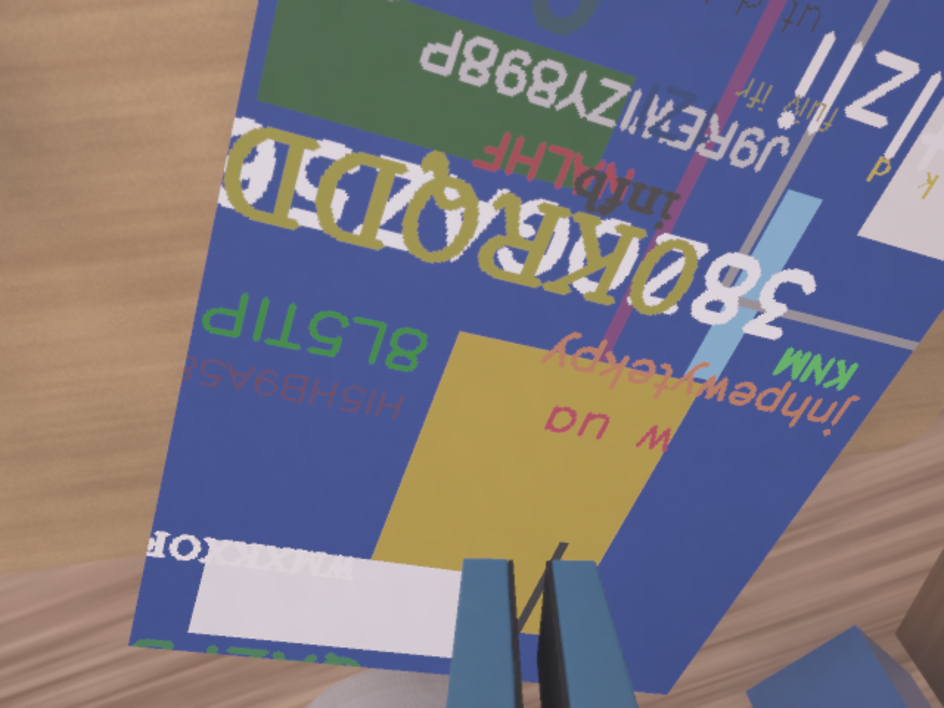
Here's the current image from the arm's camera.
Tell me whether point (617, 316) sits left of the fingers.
no
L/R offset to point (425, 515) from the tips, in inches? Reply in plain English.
With respect to the gripper tips, the lateral displacement of point (425, 515) is 0.6 inches to the left.
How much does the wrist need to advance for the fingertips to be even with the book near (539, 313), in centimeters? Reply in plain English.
Along the gripper's pointing direction, the book near (539, 313) lies ahead of the fingertips by 4.5 centimeters.
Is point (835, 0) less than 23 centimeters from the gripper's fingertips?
yes
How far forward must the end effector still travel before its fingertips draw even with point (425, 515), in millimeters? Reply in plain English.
The forward distance from the fingertips along the tool axis to point (425, 515) is 46 millimeters.
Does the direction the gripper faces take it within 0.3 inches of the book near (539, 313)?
no
